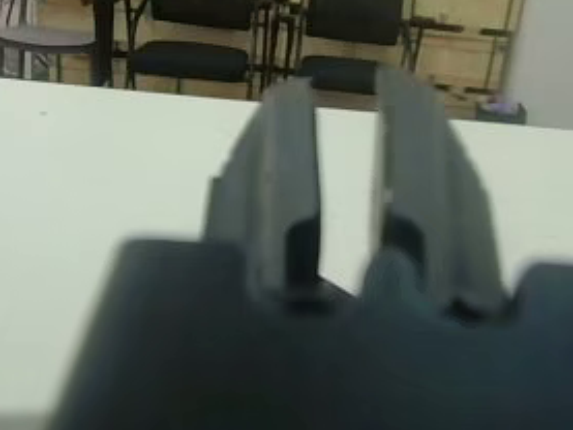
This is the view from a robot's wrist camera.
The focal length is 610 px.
Question: Would point (83, 145) be more than 85 cm from the camera in this shot?
Answer: nope

Question: Depth of point (557, 1) from the viewer, in centimetres?
Answer: roughly 254.7 cm

Question: What's the depth to point (346, 180), in centimetres?
Answer: roughly 48.2 cm

Question: Which is further into the scene, point (145, 69) or point (11, 286)?
Answer: point (145, 69)

Question: Find the depth of point (224, 137). Measure in centimetres.
Answer: roughly 55.4 cm

